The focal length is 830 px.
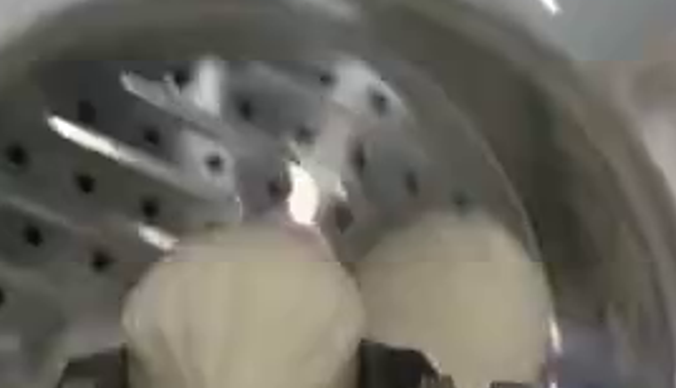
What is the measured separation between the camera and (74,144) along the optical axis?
26.8cm

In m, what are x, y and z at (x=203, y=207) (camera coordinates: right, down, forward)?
(-0.049, 0.005, 0.289)

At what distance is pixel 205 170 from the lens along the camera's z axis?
0.948 ft

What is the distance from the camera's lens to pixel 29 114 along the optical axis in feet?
0.851

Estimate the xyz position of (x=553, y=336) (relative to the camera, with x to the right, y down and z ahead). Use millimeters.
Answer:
(82, 55, 339)

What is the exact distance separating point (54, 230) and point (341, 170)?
108 millimetres

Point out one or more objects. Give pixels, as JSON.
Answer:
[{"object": "baozi", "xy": [243, 328]}]

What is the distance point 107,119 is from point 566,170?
15.9 cm

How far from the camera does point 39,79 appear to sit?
0.852 feet

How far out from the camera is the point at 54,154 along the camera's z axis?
0.265 meters

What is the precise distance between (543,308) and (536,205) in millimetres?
39

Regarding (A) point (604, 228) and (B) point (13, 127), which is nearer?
(B) point (13, 127)

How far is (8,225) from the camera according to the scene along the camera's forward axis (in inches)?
10.21

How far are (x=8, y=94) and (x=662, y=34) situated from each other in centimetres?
41.6

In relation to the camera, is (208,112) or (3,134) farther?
(208,112)

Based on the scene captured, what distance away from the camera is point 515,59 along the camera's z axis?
0.258 metres

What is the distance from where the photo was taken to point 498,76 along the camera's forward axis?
0.904 feet
